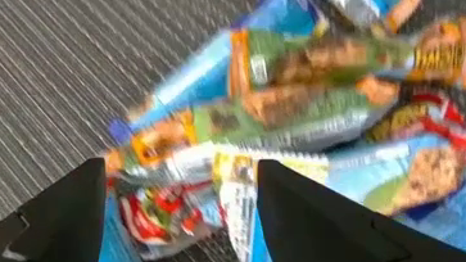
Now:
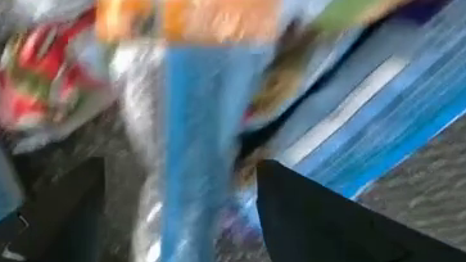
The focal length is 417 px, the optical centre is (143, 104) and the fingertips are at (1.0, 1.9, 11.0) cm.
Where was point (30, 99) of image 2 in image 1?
[156, 225]
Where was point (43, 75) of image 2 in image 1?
[166, 213]
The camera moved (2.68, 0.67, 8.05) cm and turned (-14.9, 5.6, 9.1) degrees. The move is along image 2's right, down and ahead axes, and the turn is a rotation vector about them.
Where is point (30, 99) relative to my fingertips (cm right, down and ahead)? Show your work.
Same point in image 1: (156, 225)
Lens distortion: small
Without the rotation = (156, 225) rotated by (14.9, -5.6, -9.1) degrees = (125, 113)
Shift in x = 125 - 30 = 95 px
Pixels from centre = 125 - 143 = -18 px
Depth = (focal length * move right - pixels from centre * move ahead) / shift = (417 * 2.68 - (-18) * 8.05) / 95 = (1117.56 - (-144.9)) / 95 = 1262.46 / 95 = 13.3 cm
Right of the camera = (x - centre x) * depth / focal length = (30 - 143) * 13.3 / 417 = -3.6 cm
Down from the camera = (y - centre y) * depth / focal length = (99 - 104) * 13.3 / 417 = -0.2 cm
Offset = (right, down, depth) - fingertips = (-3.6, -0.2, 13.3) - (1.0, 1.9, 11.0) = (-4.6, -2.1, 2.3) cm
Between the fingers? no
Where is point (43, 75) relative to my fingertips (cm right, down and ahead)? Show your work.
Same point in image 1: (166, 213)
Lens distortion: small
Without the rotation = (166, 213) rotated by (14.9, -5.6, -9.1) degrees = (133, 101)
Shift in x = 133 - 43 = 90 px
Pixels from centre = 133 - 143 = -10 px
Depth = (focal length * move right - pixels from centre * move ahead) / shift = (417 * 2.68 - (-10) * 8.05) / 90 = (1117.56 - (-80.5)) / 90 = 1198.06 / 90 = 13.3 cm
Right of the camera = (x - centre x) * depth / focal length = (43 - 143) * 13.3 / 417 = -3.2 cm
Down from the camera = (y - centre y) * depth / focal length = (75 - 104) * 13.3 / 417 = -0.9 cm
Offset = (right, down, depth) - fingertips = (-3.2, -0.9, 13.3) - (1.0, 1.9, 11.0) = (-4.2, -2.8, 2.3) cm
Between the fingers? no
